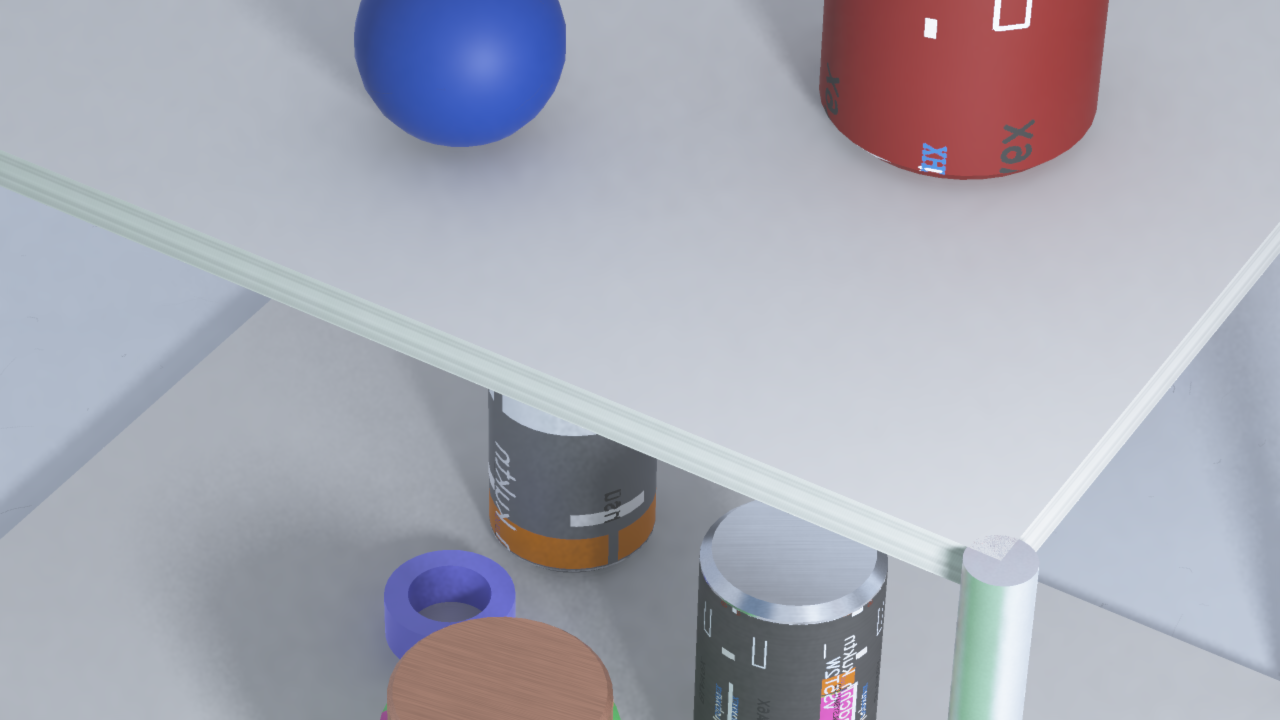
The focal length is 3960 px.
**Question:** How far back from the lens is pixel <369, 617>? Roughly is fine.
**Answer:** 5 feet

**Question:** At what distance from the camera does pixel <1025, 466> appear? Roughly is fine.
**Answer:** 4 feet

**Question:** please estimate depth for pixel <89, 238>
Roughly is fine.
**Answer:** 6 feet

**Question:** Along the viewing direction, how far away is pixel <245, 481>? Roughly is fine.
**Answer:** 5 feet

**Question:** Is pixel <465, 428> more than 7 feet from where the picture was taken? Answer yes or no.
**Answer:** no

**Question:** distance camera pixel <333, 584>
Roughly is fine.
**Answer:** 5 feet

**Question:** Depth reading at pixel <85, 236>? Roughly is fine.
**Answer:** 6 feet

